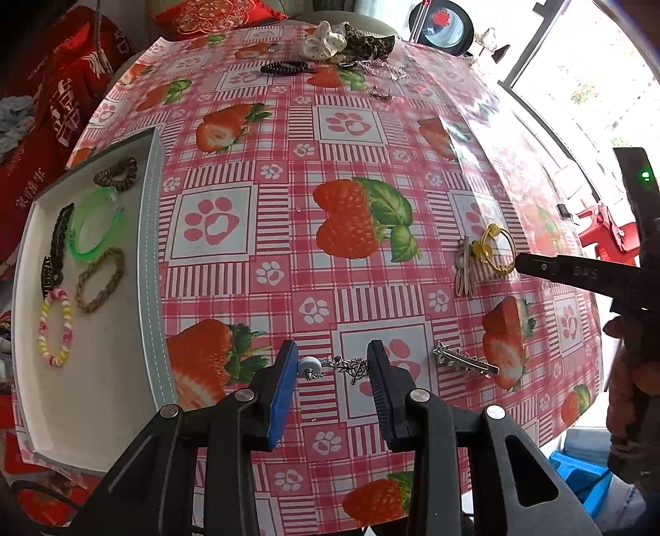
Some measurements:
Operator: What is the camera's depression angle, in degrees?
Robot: 69 deg
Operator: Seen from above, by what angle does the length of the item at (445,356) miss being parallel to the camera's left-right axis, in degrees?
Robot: 24 deg
